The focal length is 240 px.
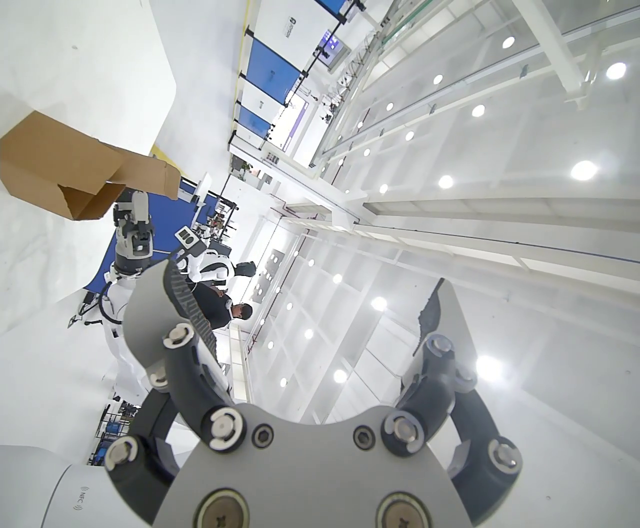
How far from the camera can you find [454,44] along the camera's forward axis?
454.2cm

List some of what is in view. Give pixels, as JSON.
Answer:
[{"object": "carton", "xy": [56, 167]}]

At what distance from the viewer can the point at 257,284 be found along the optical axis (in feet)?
27.707

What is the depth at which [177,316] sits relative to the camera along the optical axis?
0.287 ft

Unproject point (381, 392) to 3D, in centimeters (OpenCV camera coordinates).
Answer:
(149.8, 260.9, 506.0)

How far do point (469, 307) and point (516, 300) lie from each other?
0.691 meters

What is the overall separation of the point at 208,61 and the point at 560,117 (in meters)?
4.632

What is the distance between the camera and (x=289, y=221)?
27.735 ft

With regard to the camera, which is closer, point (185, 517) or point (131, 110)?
point (185, 517)

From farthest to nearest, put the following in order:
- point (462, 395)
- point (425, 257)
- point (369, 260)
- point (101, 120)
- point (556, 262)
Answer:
point (369, 260), point (425, 257), point (556, 262), point (101, 120), point (462, 395)

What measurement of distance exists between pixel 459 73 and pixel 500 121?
1477 millimetres

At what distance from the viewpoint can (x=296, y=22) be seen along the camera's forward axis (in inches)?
112.99

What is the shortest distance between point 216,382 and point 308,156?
25.552ft

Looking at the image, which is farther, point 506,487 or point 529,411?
point 529,411

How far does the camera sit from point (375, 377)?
5.309 meters

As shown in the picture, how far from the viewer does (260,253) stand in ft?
27.248

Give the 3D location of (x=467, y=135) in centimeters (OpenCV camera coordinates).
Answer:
(280.9, -243.3, 414.9)

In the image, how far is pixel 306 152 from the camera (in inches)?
275.41
